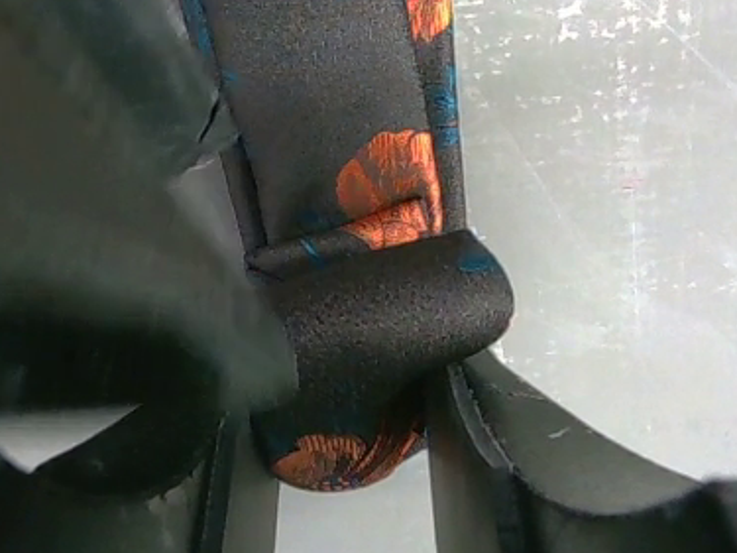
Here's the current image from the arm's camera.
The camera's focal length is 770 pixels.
Input: I'd like to know the distance between the spot at 289,516 and the spot at 130,487. Use mm. Digits only.
Output: 117
Input: Tell me the distance from the viewpoint to the spot at 130,487. Use mm. Digits only.
Output: 65
Input: How far off is the spot at 458,185 from whoever took this picture (mm)? Digits only.
Output: 141
Input: Can you tell how far the spot at 289,516 is from the camera (mm)? Digits only.
Output: 176
Input: What is the depth value of the spot at 460,201 (mm)? Digits only.
Output: 142
Input: Give me the depth of the spot at 736,345. Use mm. Digits only.
Output: 159
Input: At what distance from the camera does the spot at 696,126 appear (mm)? Digits only.
Output: 141
